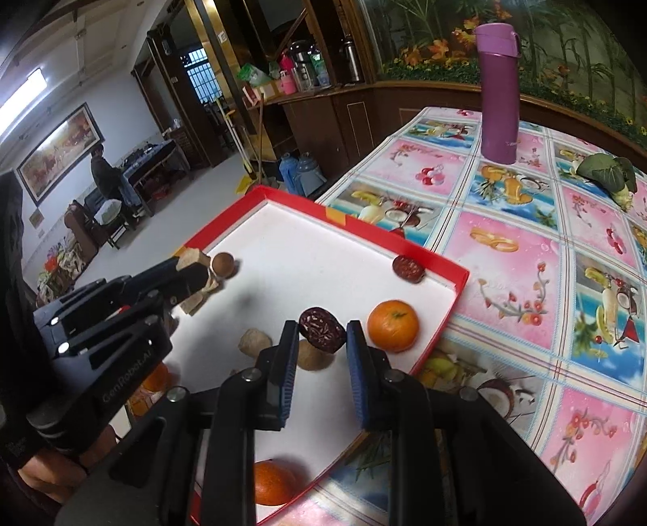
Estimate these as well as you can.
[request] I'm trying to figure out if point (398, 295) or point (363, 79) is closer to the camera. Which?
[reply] That would be point (398, 295).
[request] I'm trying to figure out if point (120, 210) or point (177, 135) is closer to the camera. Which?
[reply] That would be point (120, 210).
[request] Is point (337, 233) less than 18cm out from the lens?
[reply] no
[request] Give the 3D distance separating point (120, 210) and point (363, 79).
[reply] ~316.4cm
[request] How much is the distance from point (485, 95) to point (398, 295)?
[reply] The distance is about 31.8cm.
